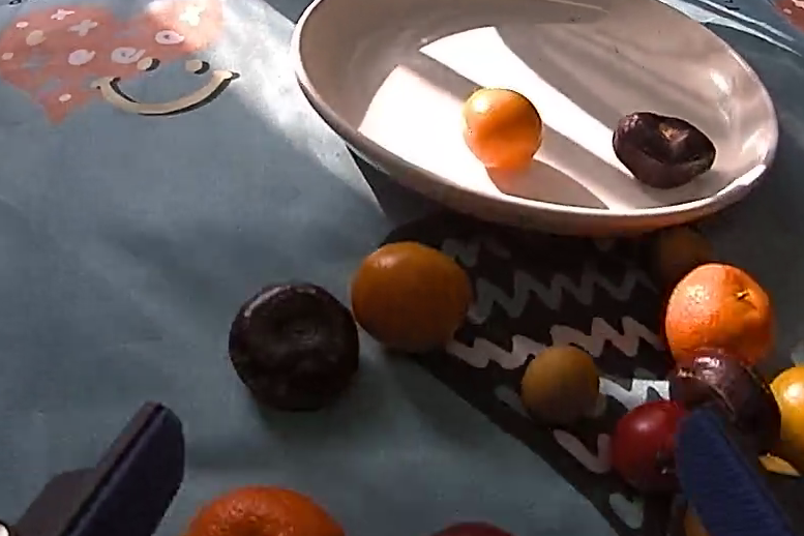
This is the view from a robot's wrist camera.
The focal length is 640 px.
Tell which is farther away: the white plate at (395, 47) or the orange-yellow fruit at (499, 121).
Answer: white plate
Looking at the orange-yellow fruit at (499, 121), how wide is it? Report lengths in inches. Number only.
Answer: 1.4
